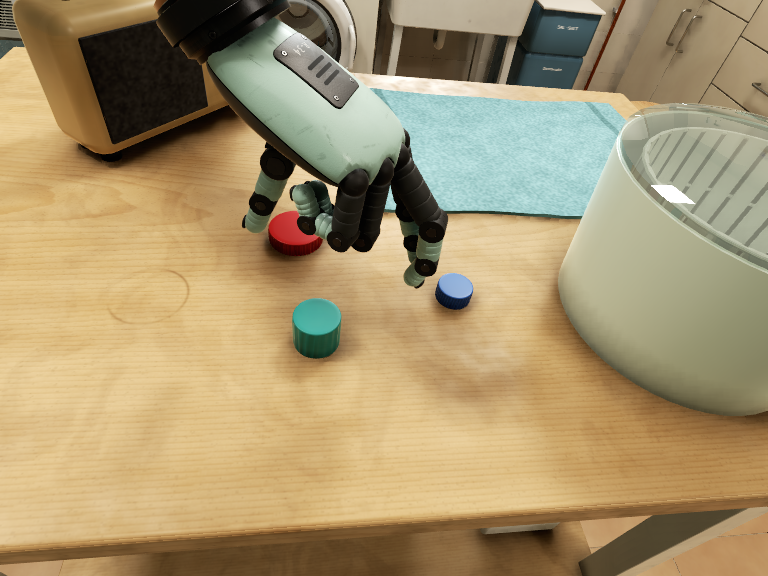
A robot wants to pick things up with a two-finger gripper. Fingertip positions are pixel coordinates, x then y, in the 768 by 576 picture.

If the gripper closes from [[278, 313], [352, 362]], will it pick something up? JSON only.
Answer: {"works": true}

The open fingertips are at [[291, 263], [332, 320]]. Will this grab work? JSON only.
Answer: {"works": false, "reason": "finger_hits_object"}

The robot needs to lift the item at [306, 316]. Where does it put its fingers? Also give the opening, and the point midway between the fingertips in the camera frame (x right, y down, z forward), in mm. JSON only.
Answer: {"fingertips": [[280, 334], [352, 335]], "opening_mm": 60, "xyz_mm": [-57, 39, 396]}

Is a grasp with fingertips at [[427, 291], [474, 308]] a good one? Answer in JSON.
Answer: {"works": true}

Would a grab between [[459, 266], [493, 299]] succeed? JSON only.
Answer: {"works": false, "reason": "misses"}

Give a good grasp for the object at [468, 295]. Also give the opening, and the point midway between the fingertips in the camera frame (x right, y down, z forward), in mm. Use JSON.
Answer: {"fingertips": [[425, 285], [480, 303]], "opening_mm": 55, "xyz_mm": [66, 6, 452]}

